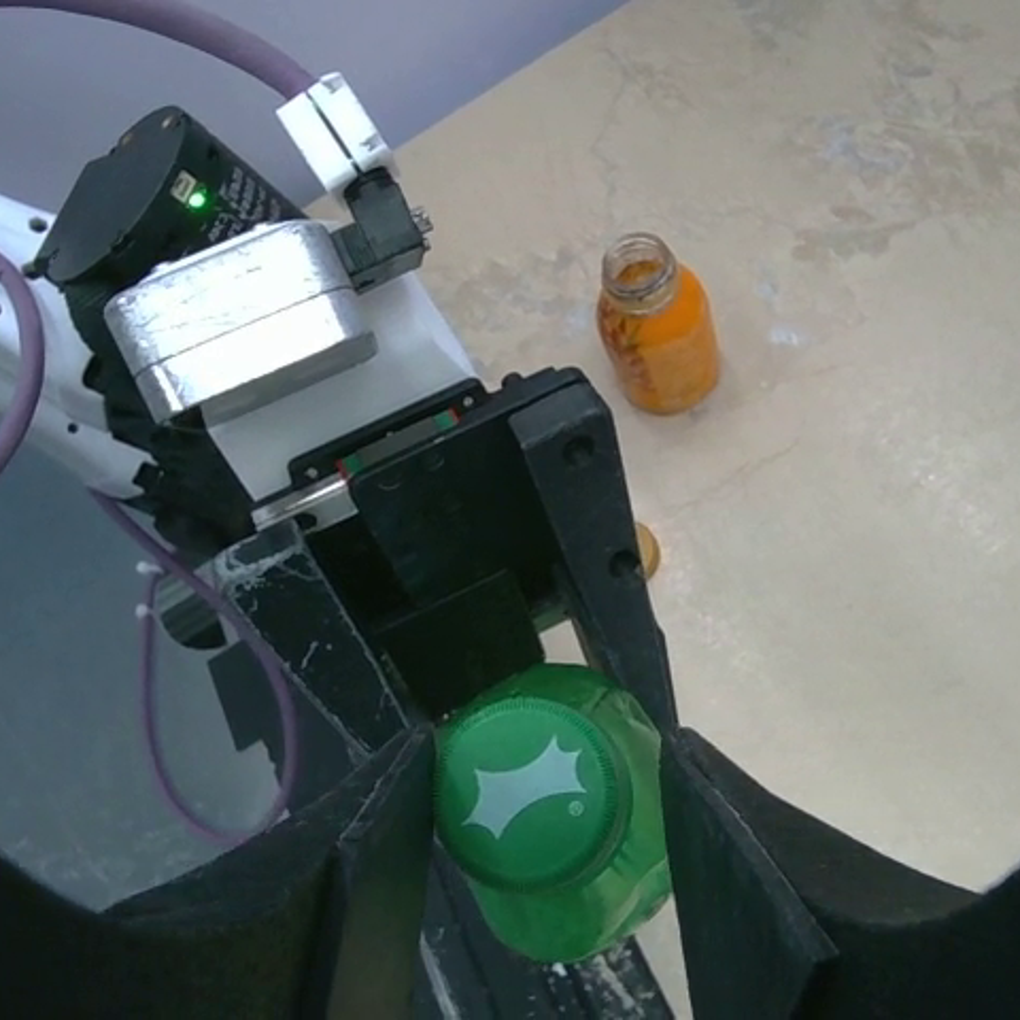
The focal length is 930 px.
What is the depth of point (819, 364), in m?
0.56
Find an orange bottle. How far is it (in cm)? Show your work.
Location: (655, 324)
Opposite edges: (603, 343), (706, 302)
Apparent size = √((706 − 603)² + (343 − 302)²) = 111 px
True size ≈ 6.0 cm
Distance = focal length × true size / apparent size = 930 × 6.0 / 111 = 50.3 cm
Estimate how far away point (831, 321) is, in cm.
56.3
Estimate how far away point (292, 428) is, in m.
0.21
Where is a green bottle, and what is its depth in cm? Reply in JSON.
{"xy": [549, 817], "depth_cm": 13.5}
